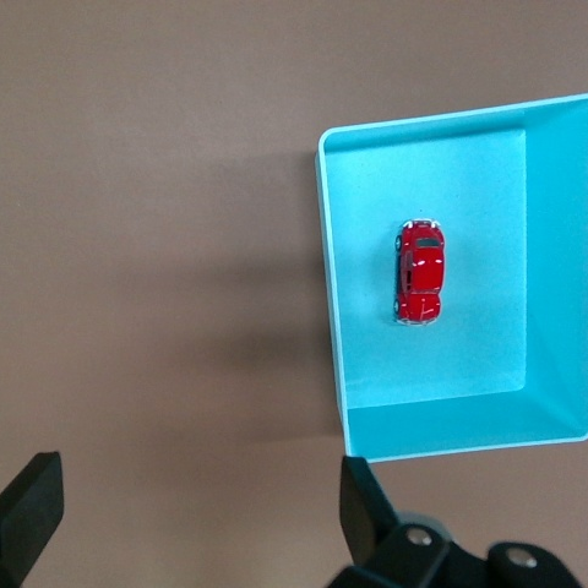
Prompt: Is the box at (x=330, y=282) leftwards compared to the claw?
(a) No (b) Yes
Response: a

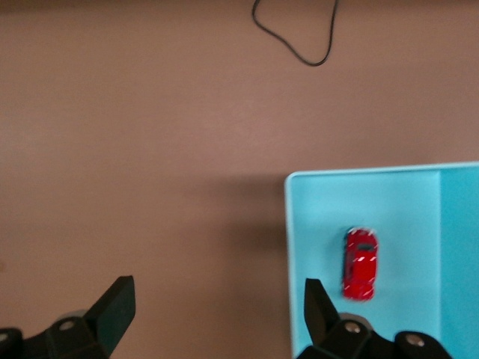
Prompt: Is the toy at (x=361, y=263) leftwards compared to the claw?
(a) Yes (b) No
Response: b

